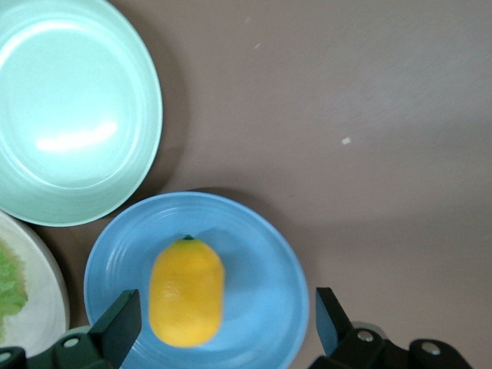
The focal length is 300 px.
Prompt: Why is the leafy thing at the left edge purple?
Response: It isn't purple; it's green.

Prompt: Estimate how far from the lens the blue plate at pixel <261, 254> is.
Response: I'd estimate 26.1 cm.

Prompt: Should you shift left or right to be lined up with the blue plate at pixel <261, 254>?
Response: I'm going with right.

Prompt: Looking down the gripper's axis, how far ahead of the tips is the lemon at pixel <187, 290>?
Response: That'd be 5.3 cm.

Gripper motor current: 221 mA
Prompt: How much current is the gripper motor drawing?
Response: The gripper motor is drawing 221 mA.

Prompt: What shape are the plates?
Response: The plates are round.

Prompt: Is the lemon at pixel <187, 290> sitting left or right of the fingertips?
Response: Left, I think.

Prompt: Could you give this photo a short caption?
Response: A yellow lemon sits on a blue plate between a robot gripper's black fingers, with other plates nearby.

